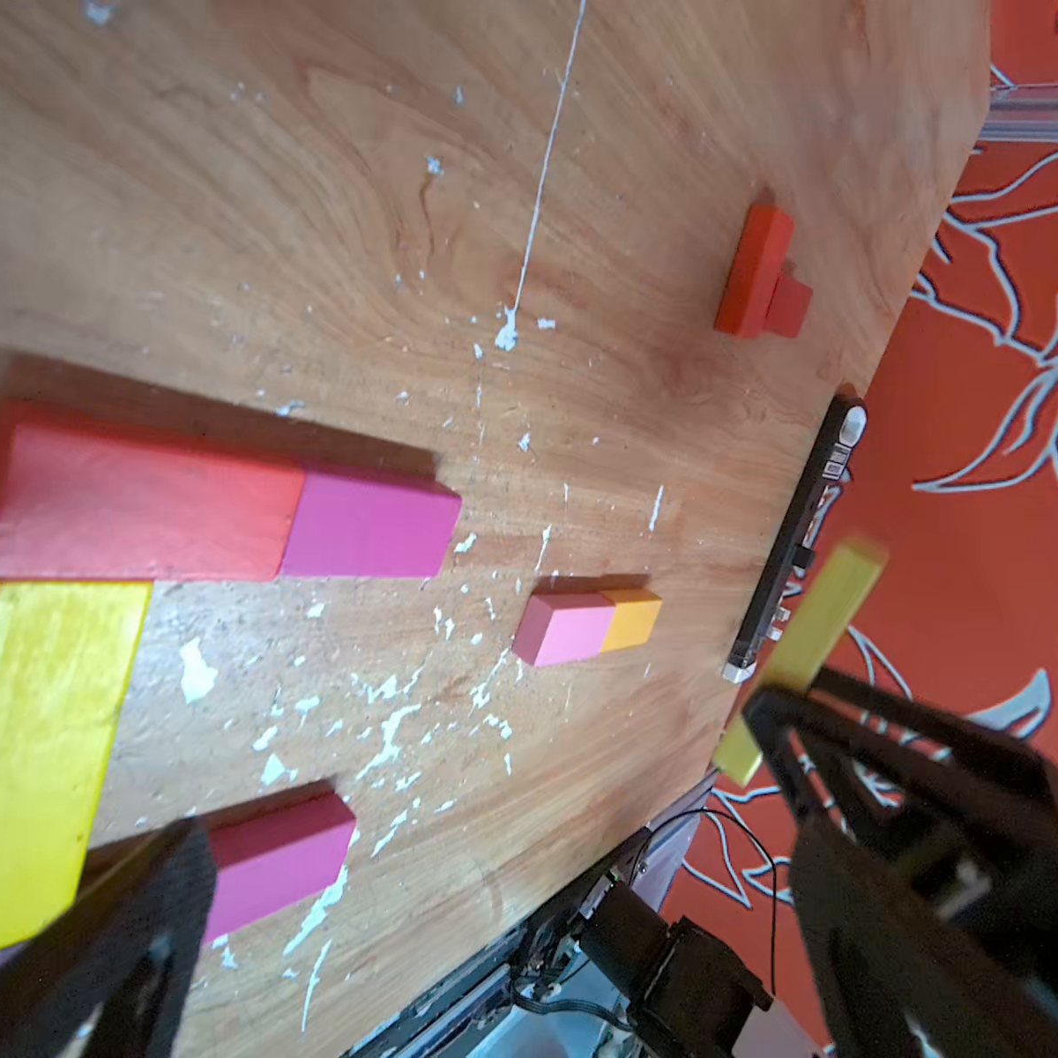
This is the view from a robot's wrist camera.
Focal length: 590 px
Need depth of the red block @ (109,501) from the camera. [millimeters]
Somewhere near 121mm.

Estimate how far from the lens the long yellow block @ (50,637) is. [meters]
Around 0.123m.

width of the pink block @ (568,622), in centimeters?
roughly 3.4cm

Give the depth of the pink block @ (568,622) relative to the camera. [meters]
That's 0.283m.

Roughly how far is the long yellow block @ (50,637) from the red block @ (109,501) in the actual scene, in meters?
roughly 0.030m

